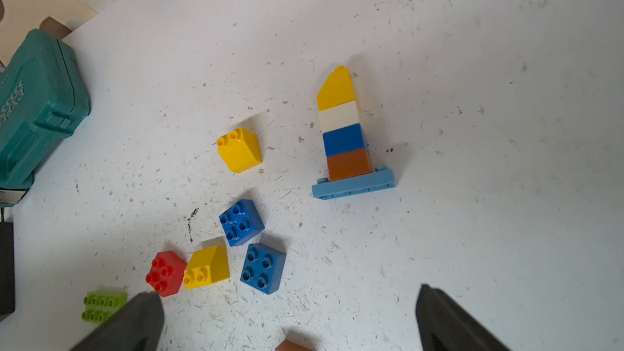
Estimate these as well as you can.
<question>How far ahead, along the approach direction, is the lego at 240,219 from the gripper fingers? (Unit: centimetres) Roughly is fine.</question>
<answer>14 centimetres</answer>
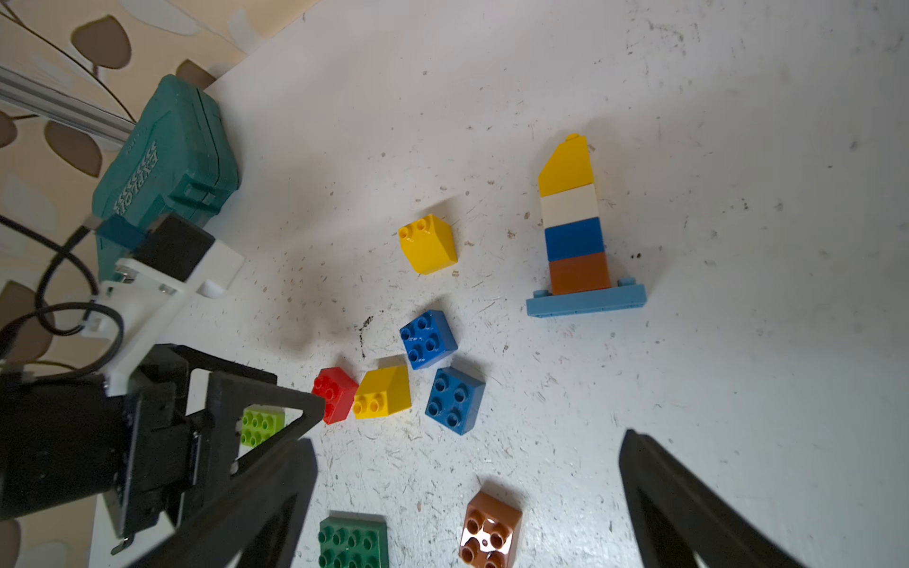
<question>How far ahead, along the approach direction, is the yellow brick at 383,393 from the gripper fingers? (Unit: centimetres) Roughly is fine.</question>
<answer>11 centimetres</answer>
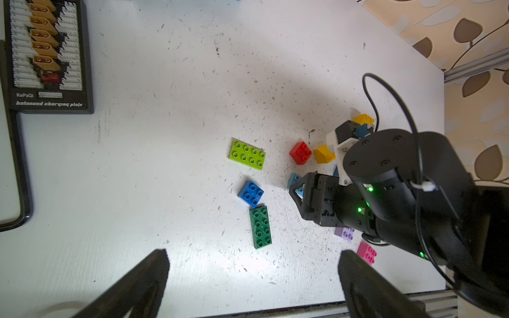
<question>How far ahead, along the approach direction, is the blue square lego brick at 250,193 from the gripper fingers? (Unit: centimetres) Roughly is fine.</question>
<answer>18 centimetres</answer>
